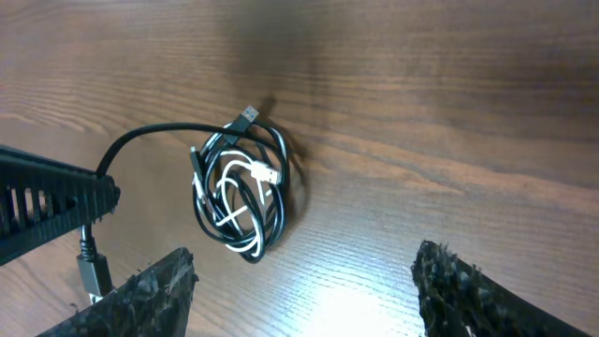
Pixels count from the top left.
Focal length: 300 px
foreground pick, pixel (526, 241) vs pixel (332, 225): pixel (526, 241)
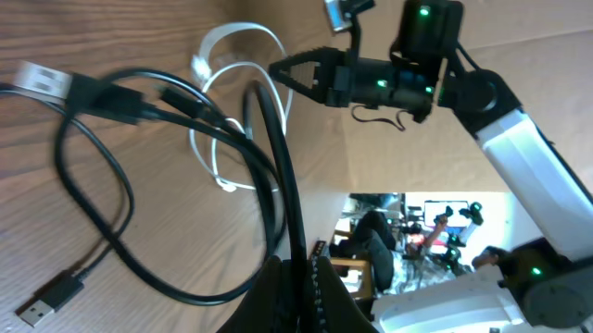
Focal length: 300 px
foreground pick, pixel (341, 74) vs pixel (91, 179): pixel (91, 179)
